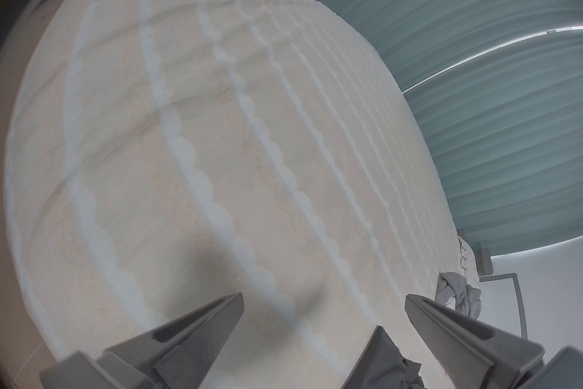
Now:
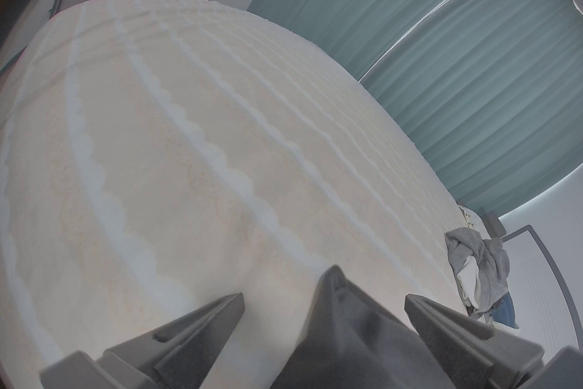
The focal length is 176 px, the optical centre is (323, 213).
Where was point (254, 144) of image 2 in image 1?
[350, 231]
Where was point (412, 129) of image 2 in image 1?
[437, 154]
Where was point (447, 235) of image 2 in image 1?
[440, 275]
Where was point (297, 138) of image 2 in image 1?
[369, 216]
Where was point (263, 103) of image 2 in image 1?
[351, 179]
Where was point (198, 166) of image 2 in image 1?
[326, 261]
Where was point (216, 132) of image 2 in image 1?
[331, 226]
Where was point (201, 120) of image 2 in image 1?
[321, 213]
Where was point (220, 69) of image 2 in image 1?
[320, 131]
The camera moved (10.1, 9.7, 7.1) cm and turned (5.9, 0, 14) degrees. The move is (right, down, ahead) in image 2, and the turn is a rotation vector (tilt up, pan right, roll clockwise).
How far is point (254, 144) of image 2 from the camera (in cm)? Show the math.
In image 1: (350, 231)
Lens distortion: too large to triangulate
Depth by eye ≈ 14.3 cm
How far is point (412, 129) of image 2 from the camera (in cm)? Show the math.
In image 1: (437, 154)
Lens distortion: too large to triangulate
Depth by eye ≈ 124.4 cm
